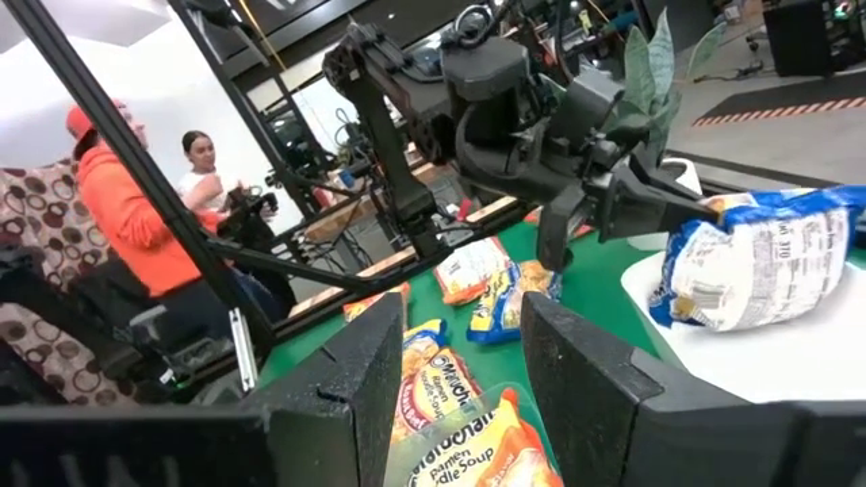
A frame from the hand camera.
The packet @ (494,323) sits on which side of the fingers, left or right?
right
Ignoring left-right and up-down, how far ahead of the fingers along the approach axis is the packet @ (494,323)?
about 332mm
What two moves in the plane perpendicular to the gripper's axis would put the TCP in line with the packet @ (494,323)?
right: 62mm, down: 207mm
